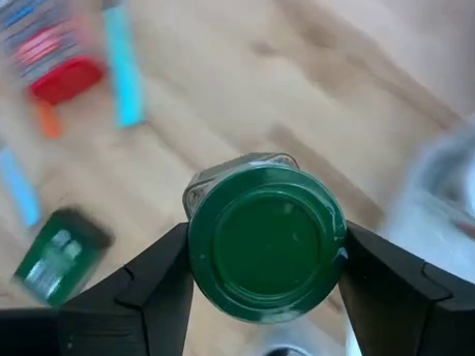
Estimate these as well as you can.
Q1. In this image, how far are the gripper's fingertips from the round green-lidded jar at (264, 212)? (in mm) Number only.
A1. 23

